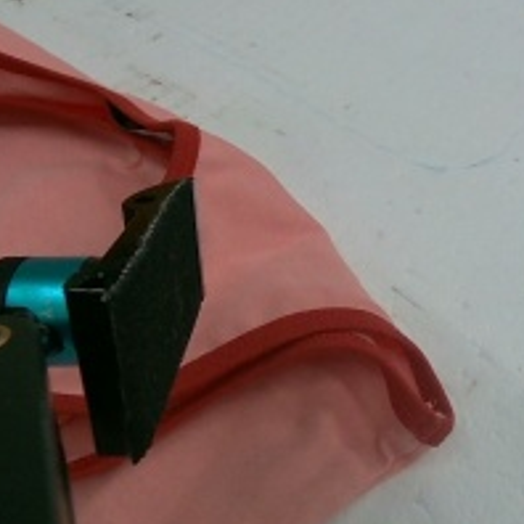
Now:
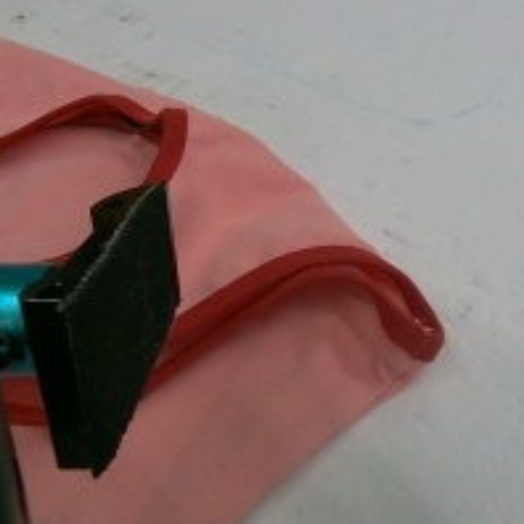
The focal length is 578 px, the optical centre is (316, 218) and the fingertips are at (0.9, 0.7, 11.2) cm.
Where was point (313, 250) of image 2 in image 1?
[323, 311]
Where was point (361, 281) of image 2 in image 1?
[371, 354]
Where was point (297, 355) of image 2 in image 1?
[299, 423]
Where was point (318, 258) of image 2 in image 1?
[328, 322]
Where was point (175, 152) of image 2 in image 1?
[188, 163]
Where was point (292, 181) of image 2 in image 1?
[302, 220]
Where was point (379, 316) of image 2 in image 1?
[389, 393]
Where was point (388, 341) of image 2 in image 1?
[396, 420]
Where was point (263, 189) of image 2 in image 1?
[271, 226]
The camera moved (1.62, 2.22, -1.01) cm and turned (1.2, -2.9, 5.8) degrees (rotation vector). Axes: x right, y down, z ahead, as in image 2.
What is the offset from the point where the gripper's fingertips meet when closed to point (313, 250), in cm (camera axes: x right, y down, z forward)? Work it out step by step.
Same point in image 1: (323, 311)
Lens distortion: small
With the camera's turn undone = (323, 311) rotated by (-1.2, 2.9, -5.8) degrees = (362, 321)
Shift in y = 321 - 250 = 71 px
Pixels from centre = 321 - 218 = 103 px
Depth = (focal length * move down - pixels from centre * move ahead) / shift = (578 * 2.22 - 103 * (-1.01)) / 71 = (1283.16 - (-104.03)) / 71 = 1387.19 / 71 = 19.5 cm
Right of the camera = (x - centre x) * depth / focal length = (313 - 316) * 19.5 / 578 = -0.1 cm
Down from the camera = (y - centre y) * depth / focal length = (250 - 218) * 19.5 / 578 = 1.1 cm
Offset = (right, down, depth) - fingertips = (-0.1, 1.1, 19.5) - (0.9, 0.7, 11.2) = (-1.0, 0.4, 8.3) cm
Between the fingers? no
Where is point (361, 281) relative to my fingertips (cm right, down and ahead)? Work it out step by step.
Same point in image 1: (371, 354)
Lens distortion: small
With the camera's turn undone = (371, 354) rotated by (-1.2, 2.9, -5.8) degrees = (415, 360)
Shift in y = 360 - 281 = 79 px
Pixels from centre = 360 - 218 = 142 px
Depth = (focal length * move down - pixels from centre * move ahead) / shift = (578 * 2.22 - 142 * (-1.01)) / 79 = (1283.16 - (-143.42)) / 79 = 1426.58 / 79 = 18.1 cm
Right of the camera = (x - centre x) * depth / focal length = (361 - 316) * 18.1 / 578 = 1.4 cm
Down from the camera = (y - centre y) * depth / focal length = (281 - 218) * 18.1 / 578 = 2.0 cm
Offset = (right, down, depth) - fingertips = (1.4, 2.0, 18.1) - (0.9, 0.7, 11.2) = (0.5, 1.3, 6.9) cm
Between the fingers? no
